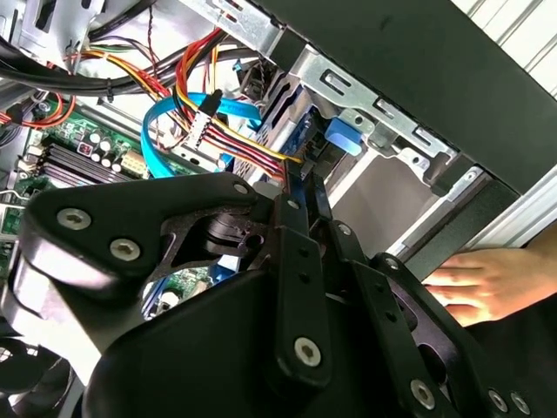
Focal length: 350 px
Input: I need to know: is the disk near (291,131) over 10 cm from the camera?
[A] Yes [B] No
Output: A
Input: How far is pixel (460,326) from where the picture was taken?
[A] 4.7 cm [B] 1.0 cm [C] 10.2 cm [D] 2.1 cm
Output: C
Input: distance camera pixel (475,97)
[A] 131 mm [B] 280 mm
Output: A
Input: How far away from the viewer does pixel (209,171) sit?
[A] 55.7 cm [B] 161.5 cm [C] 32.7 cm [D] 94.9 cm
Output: C
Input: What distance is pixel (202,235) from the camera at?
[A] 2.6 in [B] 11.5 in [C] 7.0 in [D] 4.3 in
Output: D
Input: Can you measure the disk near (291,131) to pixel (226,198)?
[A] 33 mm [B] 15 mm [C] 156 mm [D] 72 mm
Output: D
